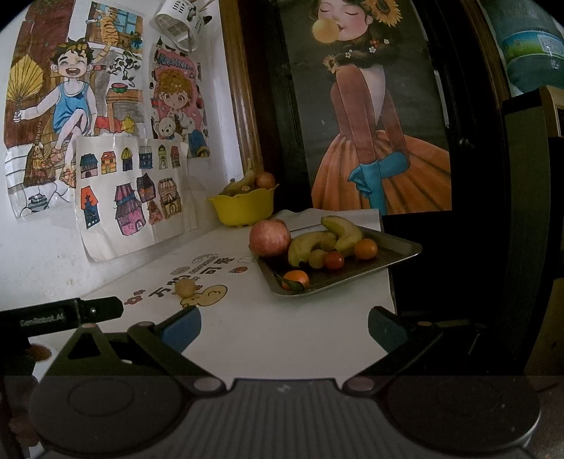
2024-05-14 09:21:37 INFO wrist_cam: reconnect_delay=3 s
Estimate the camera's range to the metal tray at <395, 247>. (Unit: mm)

359

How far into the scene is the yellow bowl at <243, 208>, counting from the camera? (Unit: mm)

718

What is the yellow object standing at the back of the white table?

It is a yellow bowl or basket with round and long items piled in it.

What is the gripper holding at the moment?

The gripper isn't holding anything; its jaws are open and empty.

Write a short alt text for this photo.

A black gripper faces a white table with a dark tray of fruit, with colourful drawings and a painting behind it.

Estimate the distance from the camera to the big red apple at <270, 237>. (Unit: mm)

391

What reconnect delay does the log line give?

3 s

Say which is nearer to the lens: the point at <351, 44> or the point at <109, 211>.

point at <109, 211>

